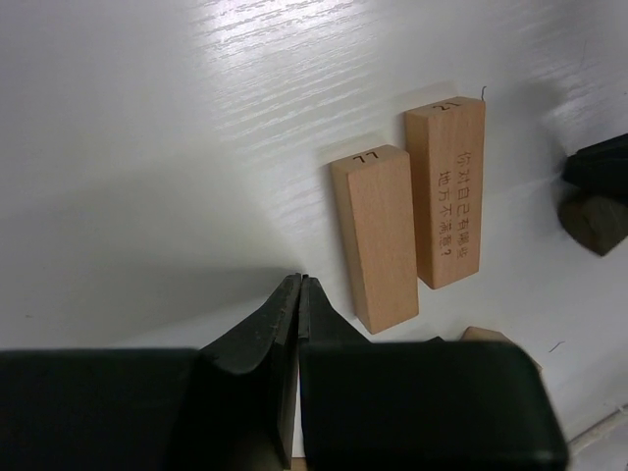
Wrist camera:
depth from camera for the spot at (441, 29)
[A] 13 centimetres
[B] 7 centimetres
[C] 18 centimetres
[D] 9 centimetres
A
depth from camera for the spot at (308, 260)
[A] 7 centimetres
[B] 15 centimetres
B
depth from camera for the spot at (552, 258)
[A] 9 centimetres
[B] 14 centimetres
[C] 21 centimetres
C
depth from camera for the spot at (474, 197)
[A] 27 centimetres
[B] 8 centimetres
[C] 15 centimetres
C
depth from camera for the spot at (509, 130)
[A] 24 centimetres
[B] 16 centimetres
B
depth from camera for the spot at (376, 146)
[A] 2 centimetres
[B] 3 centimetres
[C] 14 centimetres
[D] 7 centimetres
C
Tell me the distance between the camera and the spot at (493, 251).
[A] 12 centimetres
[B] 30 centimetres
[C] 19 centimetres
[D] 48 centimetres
C
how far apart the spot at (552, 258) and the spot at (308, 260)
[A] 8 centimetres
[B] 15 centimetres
B
